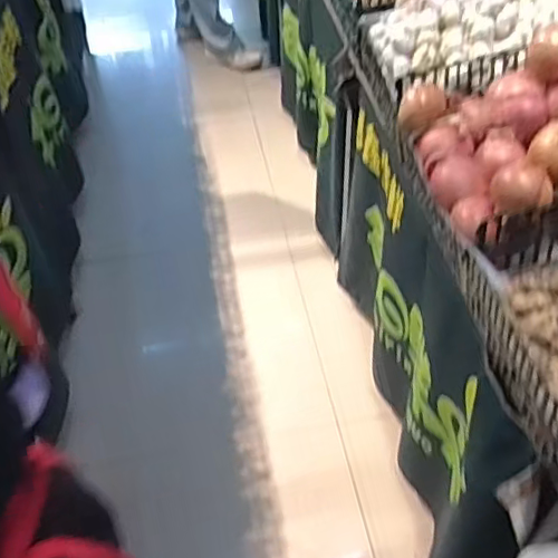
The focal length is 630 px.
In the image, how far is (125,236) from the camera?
2.154 m

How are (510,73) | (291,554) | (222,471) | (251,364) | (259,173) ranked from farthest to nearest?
1. (259,173)
2. (251,364)
3. (222,471)
4. (291,554)
5. (510,73)

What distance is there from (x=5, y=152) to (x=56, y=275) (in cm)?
31.8

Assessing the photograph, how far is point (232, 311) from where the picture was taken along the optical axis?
1.935 m

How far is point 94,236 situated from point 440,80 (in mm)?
1332

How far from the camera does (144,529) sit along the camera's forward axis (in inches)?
55.14

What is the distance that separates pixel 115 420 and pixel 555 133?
1.152m

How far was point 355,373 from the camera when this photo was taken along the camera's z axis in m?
1.694

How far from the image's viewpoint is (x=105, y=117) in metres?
2.771

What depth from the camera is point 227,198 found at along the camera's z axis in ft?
7.737

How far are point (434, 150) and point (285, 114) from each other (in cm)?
174.4

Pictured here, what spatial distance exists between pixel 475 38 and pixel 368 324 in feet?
2.595

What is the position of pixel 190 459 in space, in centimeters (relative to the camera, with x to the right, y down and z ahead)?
(-21.9, 44.7, 151.7)

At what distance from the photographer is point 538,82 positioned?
112.9cm

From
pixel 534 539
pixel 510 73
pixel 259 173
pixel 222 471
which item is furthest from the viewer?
pixel 259 173

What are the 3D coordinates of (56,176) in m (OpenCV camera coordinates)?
(-0.622, -0.271, 1.921)

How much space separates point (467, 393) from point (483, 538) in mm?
249

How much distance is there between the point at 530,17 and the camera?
1.229 metres

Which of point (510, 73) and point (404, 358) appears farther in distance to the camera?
point (404, 358)

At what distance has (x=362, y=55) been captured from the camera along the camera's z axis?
140.5 cm

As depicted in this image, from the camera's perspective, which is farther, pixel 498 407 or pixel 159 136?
pixel 159 136

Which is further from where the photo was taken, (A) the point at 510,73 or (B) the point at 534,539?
(A) the point at 510,73

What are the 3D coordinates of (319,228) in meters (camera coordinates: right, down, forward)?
(0.138, -0.154, 2.100)
